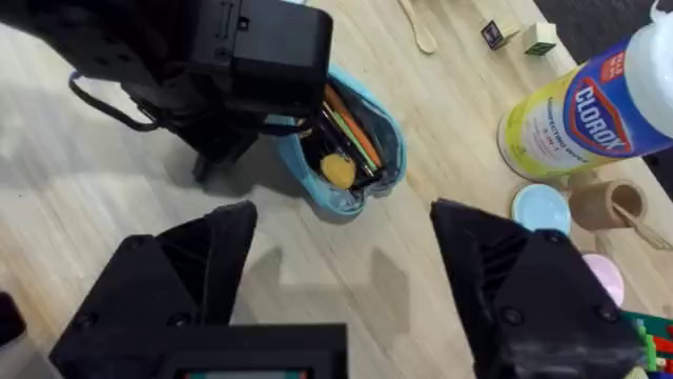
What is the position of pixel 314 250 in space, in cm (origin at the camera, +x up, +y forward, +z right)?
(-7.5, 43.3, -2.9)

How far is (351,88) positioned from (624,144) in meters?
0.254

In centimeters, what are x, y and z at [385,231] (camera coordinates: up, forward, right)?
(-5.6, 45.2, 5.2)

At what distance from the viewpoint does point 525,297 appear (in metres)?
0.111

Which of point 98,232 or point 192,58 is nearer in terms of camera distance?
point 192,58

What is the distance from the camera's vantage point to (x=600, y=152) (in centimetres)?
37.6

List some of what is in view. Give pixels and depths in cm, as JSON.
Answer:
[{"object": "wooden spoon", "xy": [414, 25], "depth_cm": 50.5}, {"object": "bag", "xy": [347, 158], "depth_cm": 42.7}, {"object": "wooden cup", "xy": [604, 205], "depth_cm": 45.2}]

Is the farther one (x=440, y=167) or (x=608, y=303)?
(x=440, y=167)

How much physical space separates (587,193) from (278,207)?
383mm

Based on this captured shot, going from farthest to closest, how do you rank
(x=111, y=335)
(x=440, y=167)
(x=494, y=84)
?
(x=494, y=84)
(x=440, y=167)
(x=111, y=335)

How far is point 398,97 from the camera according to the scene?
0.485 m

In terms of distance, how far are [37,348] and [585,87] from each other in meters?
0.575

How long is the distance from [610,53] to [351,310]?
1.167ft

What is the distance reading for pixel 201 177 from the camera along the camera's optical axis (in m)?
0.423

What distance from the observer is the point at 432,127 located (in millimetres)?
487

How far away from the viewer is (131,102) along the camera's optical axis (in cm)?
42.2

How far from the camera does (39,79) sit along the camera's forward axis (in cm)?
40.9

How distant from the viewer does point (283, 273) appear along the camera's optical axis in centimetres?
42.2
